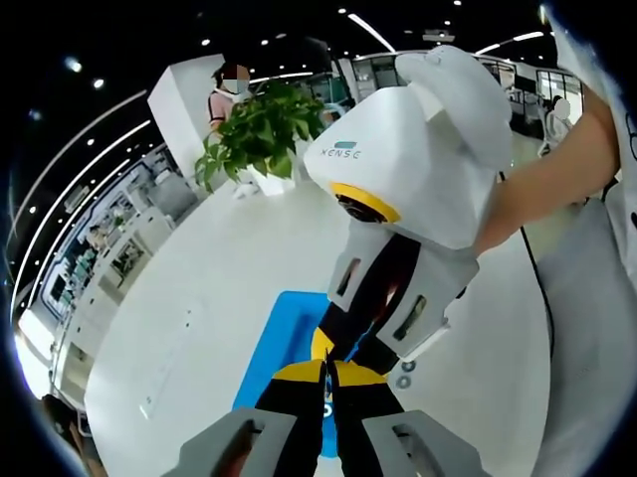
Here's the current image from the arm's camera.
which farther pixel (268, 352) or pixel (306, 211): Pixel (306, 211)
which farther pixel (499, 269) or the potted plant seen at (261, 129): The potted plant seen at (261, 129)
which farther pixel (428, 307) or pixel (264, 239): Pixel (264, 239)
